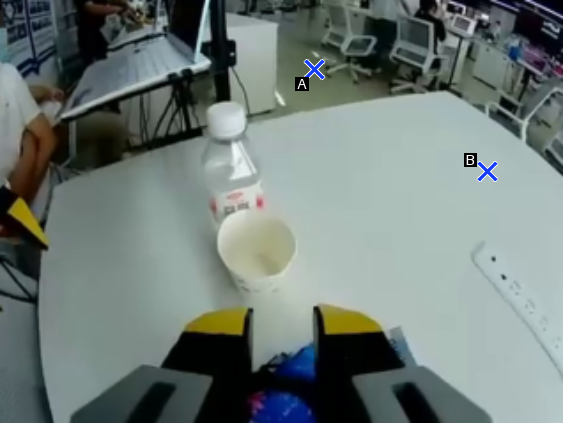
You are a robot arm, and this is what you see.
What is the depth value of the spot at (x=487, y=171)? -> 0.45 metres
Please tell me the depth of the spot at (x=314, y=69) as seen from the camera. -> 2.92 metres
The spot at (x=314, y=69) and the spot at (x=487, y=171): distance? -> 2.97 metres
